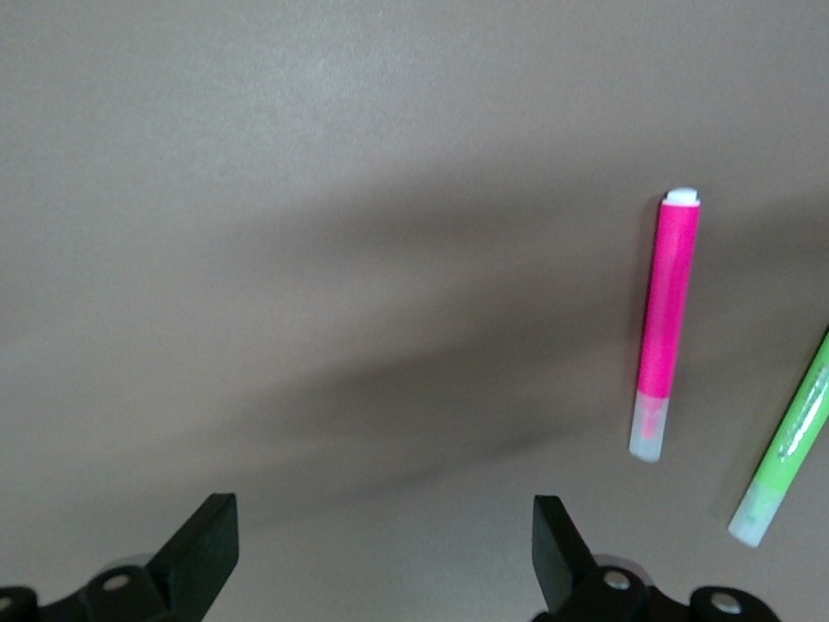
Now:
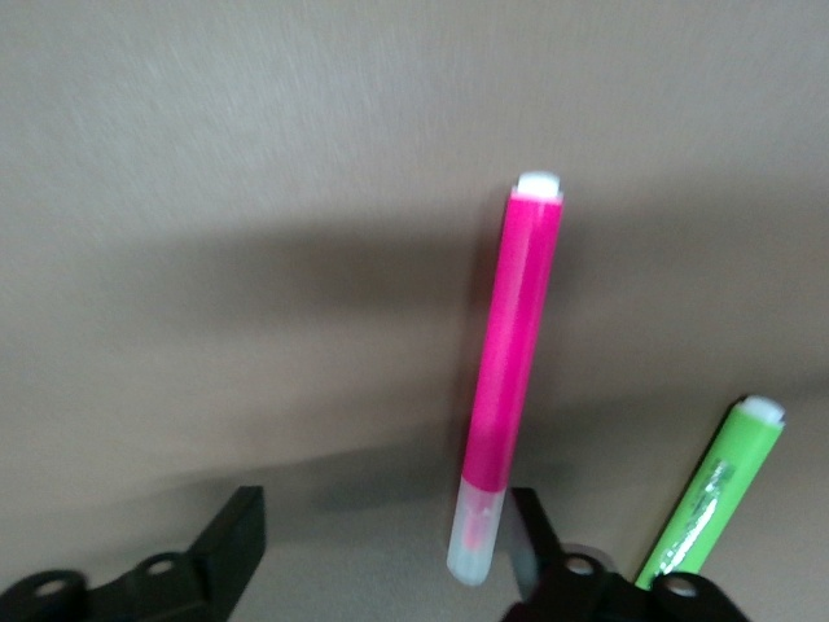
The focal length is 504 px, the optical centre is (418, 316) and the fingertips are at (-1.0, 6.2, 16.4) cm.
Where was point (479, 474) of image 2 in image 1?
[651, 387]
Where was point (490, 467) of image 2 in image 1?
[659, 382]
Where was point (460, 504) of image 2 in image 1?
[638, 409]
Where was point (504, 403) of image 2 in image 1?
[666, 341]
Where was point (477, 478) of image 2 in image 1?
[650, 390]
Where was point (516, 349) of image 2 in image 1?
[672, 308]
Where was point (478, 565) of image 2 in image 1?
[654, 449]
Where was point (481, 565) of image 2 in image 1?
[655, 449]
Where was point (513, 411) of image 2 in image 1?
[673, 344]
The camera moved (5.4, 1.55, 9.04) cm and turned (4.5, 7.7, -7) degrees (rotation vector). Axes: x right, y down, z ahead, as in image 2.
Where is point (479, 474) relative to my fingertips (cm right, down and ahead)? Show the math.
In image 1: (651, 387)
Lens distortion: small
Without the rotation = (651, 387) rotated by (-4.5, -7.7, 7) degrees = (564, 446)
Disparity in x = 564 - 479 = 85 px
Pixels from centre = 564 - 418 = 146 px
Depth = (focal length * move right - pixels from centre * move ahead) / disparity = (504 * 5.4 - 146 * 9.04) / 85 = (2721.6 - 1319.84) / 85 = 1401.76 / 85 = 16.5 cm
Right of the camera = (x - centre x) * depth / focal length = (479 - 418) * 16.5 / 504 = 2.0 cm
Down from the camera = (y - centre y) * depth / focal length = (474 - 316) * 16.5 / 504 = 5.2 cm
From the fingertips = (right, down, depth) - fingertips = (2.0, 5.2, 16.5) - (-1.0, 6.2, 16.4) = (3.0, -1.0, 0.1) cm
Between the fingers? maybe
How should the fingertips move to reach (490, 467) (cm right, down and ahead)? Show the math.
In image 1: (659, 382)
Lens distortion: small
Without the rotation = (659, 382) rotated by (-4.5, -7.7, 7) degrees = (572, 442)
Disparity in x = 572 - 490 = 82 px
Pixels from centre = 572 - 418 = 154 px
Depth = (focal length * move right - pixels from centre * move ahead) / disparity = (504 * 5.4 - 154 * 9.04) / 82 = (2721.6 - 1392.16) / 82 = 1329.44 / 82 = 16.2 cm
Right of the camera = (x - centre x) * depth / focal length = (490 - 418) * 16.2 / 504 = 2.3 cm
Down from the camera = (y - centre y) * depth / focal length = (467 - 316) * 16.2 / 504 = 4.9 cm
From the fingertips = (right, down, depth) - fingertips = (2.3, 4.9, 16.2) - (-1.0, 6.2, 16.4) = (3.3, -1.3, -0.2) cm
Between the fingers? maybe
